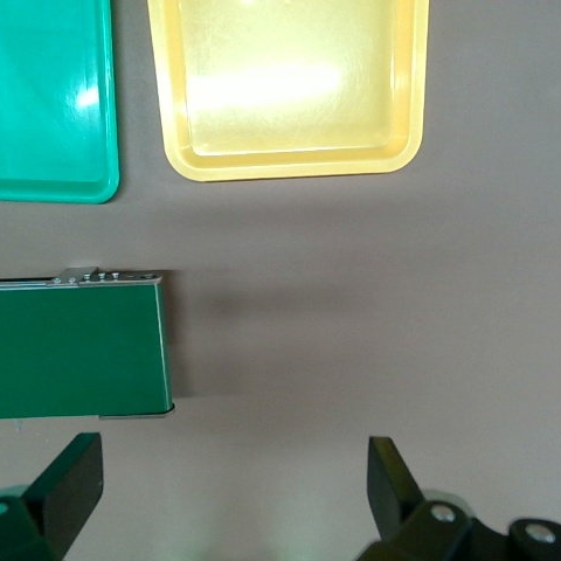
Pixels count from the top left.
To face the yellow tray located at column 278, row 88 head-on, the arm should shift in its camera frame up.
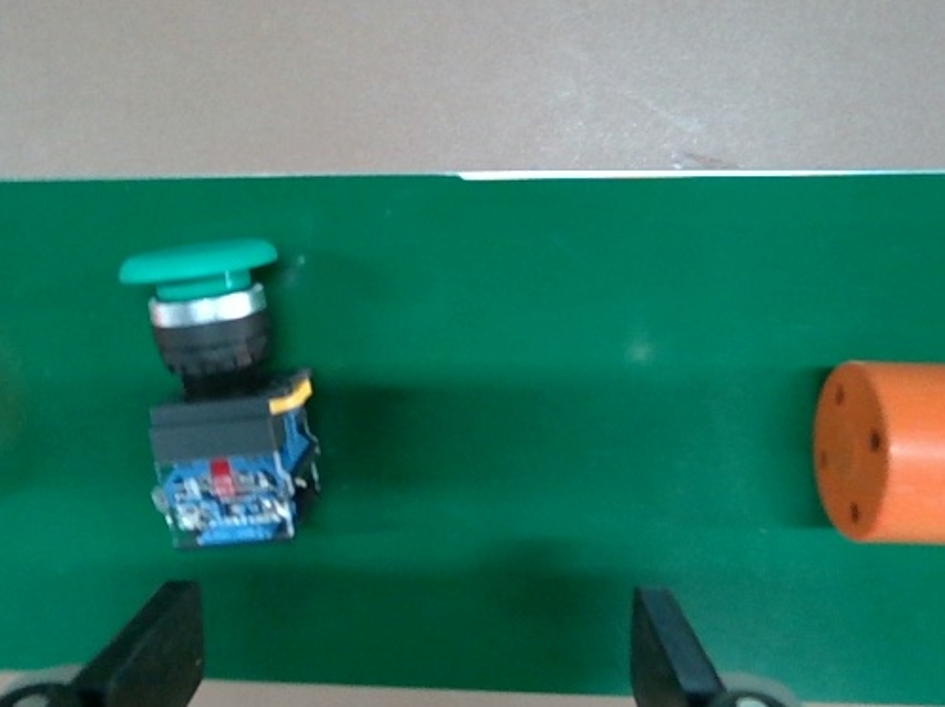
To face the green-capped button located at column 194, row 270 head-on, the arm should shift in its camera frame up.
